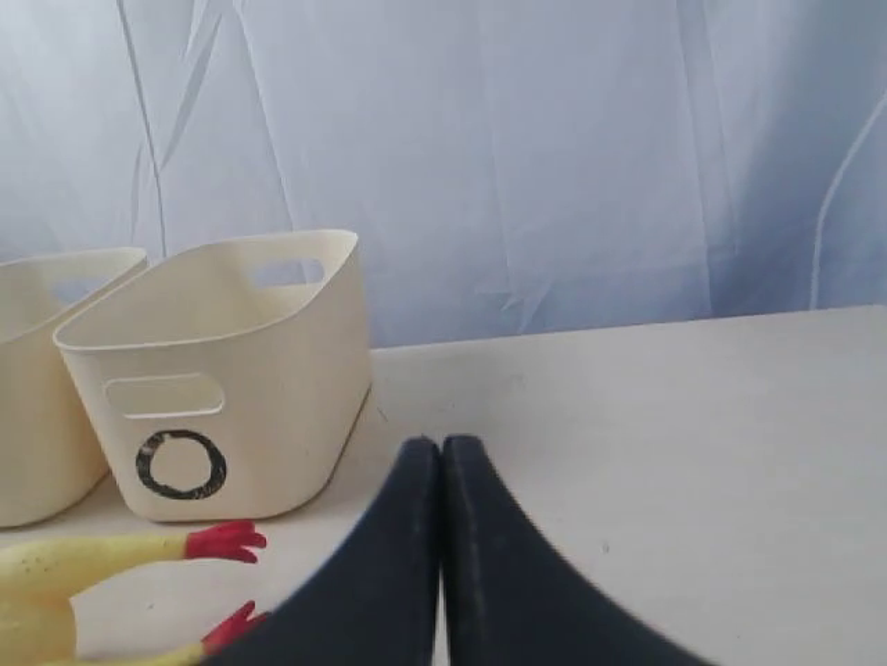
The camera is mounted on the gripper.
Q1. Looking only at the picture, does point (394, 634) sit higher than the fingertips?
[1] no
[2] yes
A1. 1

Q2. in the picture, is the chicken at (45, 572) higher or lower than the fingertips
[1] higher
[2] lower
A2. 2

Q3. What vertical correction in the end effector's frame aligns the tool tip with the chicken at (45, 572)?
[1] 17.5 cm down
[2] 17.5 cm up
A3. 1

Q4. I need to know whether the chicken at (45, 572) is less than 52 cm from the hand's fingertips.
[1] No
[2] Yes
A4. 2

